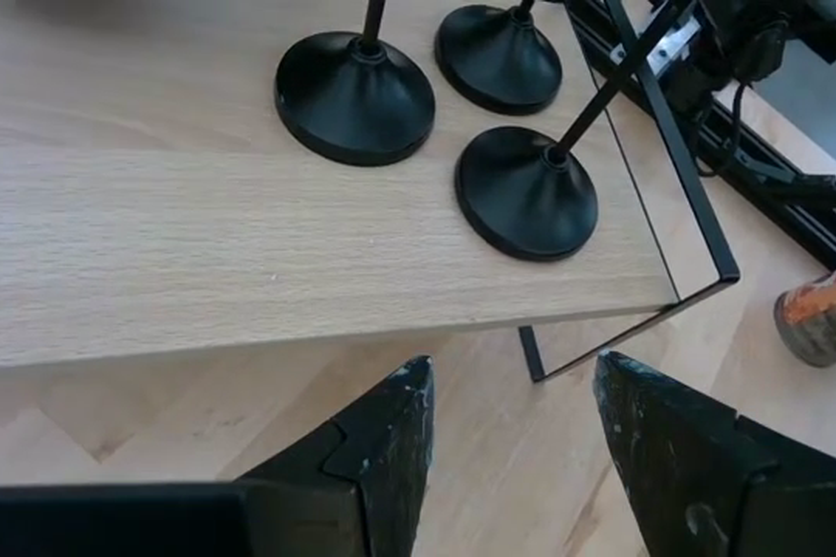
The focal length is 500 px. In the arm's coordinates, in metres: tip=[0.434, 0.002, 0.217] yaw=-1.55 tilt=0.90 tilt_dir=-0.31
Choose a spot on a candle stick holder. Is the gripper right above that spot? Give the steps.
Candle stick holder: pixel (353, 90)
Spot straight below the gripper: (413, 435)
Gap right in the picture ~ -0.037 m
Gap up in the picture ~ 0.132 m
Picture right, in the arm's axes = (cos(yaw), sin(yaw)) = (cos(-1.55), sin(-1.55)) = (0.021, -1.000)
Picture up, in the arm's axes = (-sin(yaw), cos(yaw)) = (1.000, 0.021)
Move = gap right * picture right + gap up * picture up = -0.037 * (0.021, -1.000) + 0.132 * (1.000, 0.021) = (0.131, 0.040) m
New position = tip + move = (0.434, 0.002) + (0.131, 0.040) = (0.565, 0.042) m
Length of the move = sqrt(0.131**2 + 0.040**2) = 0.137 m
Lined up (within 0.02 m)? 0.137 >= 0.02, so no
